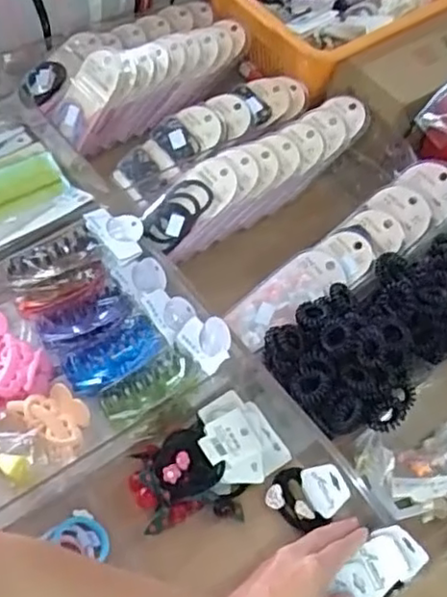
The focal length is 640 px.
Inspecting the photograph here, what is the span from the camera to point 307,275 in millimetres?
664

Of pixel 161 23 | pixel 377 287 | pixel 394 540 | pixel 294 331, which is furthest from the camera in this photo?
pixel 161 23

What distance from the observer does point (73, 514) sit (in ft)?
1.808

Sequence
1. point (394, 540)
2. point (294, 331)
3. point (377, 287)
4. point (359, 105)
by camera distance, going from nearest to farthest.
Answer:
point (394, 540) → point (294, 331) → point (377, 287) → point (359, 105)

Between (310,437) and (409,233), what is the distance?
0.246m

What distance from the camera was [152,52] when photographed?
2.632 feet

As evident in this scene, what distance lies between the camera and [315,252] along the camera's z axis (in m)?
0.676

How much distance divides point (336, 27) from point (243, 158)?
0.265m

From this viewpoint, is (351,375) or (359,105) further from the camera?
(359,105)

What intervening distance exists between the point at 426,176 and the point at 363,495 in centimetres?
34.6

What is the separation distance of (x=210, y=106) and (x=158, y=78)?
6.9 cm

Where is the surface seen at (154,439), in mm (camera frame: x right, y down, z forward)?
(-65, 132, 596)

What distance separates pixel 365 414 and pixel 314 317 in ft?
0.321

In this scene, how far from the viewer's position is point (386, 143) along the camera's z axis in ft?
2.634

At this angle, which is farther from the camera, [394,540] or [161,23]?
[161,23]

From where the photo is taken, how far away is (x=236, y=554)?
0.574 m

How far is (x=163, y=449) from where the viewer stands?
57.2cm

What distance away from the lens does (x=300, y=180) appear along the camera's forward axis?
2.473ft

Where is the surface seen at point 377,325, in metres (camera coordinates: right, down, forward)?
(0.136, 0.025, 0.575)

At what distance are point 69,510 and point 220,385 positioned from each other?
183 millimetres

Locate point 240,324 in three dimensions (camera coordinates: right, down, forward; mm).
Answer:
(18, 28, 659)

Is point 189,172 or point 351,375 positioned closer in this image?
point 351,375

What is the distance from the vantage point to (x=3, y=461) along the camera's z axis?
518 mm
